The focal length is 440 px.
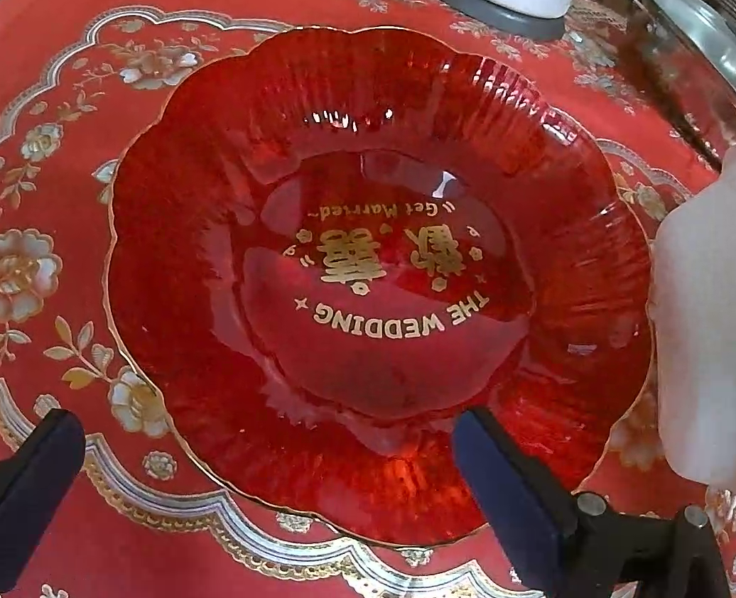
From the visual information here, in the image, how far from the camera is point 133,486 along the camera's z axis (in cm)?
12.9

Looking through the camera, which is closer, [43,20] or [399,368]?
[399,368]

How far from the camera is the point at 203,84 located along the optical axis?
0.480 ft

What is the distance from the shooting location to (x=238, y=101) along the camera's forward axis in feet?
0.53

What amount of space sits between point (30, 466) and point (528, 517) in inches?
3.97

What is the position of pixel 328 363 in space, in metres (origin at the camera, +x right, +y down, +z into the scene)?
(-0.014, 0.024, 0.161)

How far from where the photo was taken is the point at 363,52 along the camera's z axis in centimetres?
17.5

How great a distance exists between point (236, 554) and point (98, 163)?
18.4 centimetres

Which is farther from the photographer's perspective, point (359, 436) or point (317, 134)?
point (317, 134)

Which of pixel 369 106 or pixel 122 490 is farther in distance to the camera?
pixel 369 106

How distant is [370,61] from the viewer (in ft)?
0.59

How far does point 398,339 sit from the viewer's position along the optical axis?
0.17 meters

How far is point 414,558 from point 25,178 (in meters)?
0.25

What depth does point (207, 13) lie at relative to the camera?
0.23 metres

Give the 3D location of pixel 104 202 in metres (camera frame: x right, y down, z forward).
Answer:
(-0.116, -0.044, 0.167)

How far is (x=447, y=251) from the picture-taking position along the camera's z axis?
19.0 cm

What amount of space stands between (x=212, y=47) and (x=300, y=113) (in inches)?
3.91
